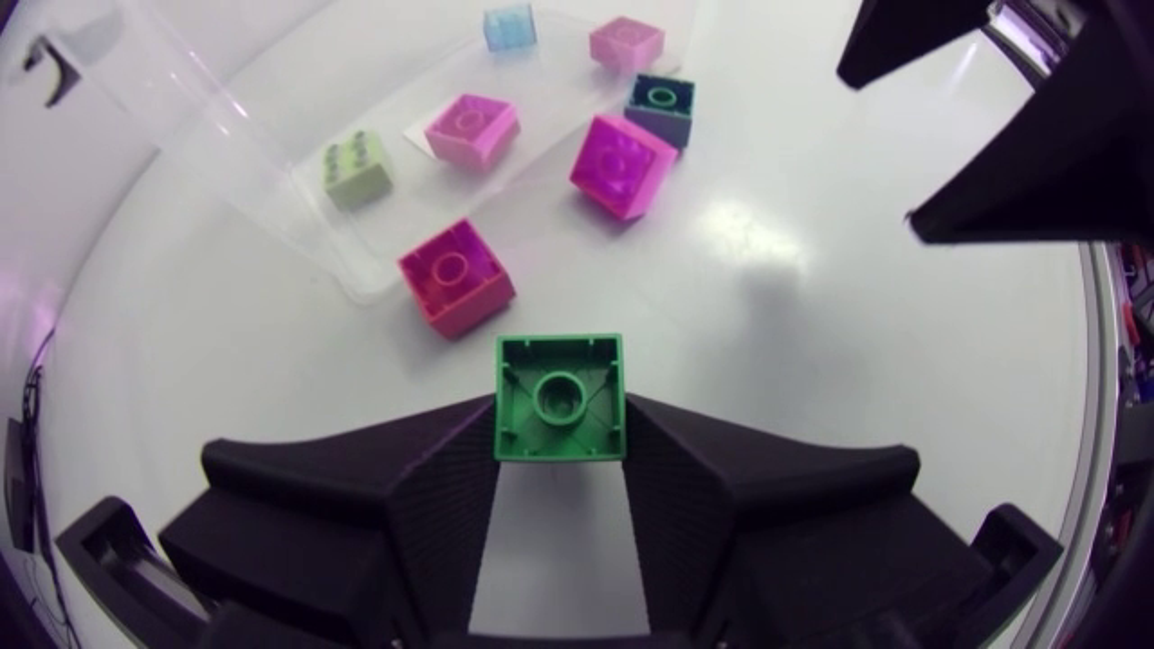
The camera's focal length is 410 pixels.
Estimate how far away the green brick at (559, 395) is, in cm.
10.6
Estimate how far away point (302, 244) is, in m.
0.185
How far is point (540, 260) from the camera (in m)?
0.164
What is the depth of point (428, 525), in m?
0.055
